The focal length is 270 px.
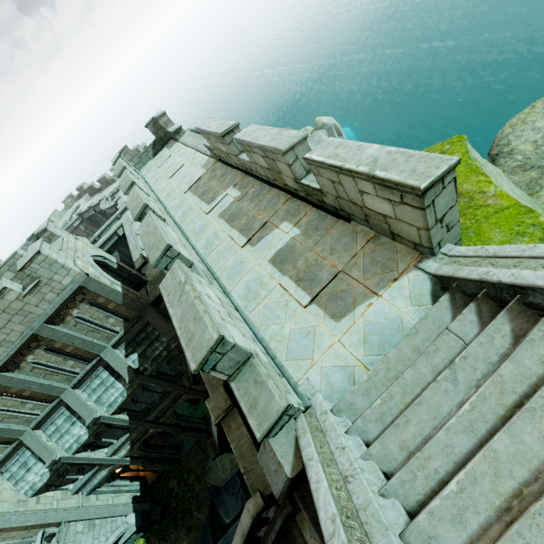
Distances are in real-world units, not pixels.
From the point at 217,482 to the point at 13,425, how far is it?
511 inches

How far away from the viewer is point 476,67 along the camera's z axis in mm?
42375

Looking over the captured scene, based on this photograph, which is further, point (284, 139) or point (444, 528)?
point (284, 139)

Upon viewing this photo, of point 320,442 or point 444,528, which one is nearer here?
point 444,528

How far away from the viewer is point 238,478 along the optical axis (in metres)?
19.0

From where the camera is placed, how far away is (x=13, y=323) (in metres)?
12.4

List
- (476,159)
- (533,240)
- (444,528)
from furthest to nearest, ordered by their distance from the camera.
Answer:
(476,159) → (533,240) → (444,528)

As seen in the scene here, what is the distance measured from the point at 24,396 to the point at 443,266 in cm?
1994

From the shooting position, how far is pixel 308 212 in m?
6.00

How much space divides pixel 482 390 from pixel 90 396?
63.6ft

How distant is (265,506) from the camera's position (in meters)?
6.65

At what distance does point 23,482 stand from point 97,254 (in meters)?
14.0

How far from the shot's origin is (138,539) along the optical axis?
64.4ft

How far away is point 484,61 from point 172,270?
60636 millimetres

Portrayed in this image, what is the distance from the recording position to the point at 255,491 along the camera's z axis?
7387 mm

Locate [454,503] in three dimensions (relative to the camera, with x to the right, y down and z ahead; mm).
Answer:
(1248, 1585, 1861)

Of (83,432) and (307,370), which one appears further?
(83,432)

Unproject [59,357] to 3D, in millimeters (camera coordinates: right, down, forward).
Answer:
(-11271, 4522, 14398)

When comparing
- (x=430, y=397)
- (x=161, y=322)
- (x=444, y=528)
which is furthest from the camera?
(x=161, y=322)

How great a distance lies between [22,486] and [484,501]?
78.3 ft

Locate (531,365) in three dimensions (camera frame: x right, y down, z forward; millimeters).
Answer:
(2075, 751, 2174)

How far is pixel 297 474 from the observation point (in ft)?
10.9

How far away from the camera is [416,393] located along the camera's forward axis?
2875 mm
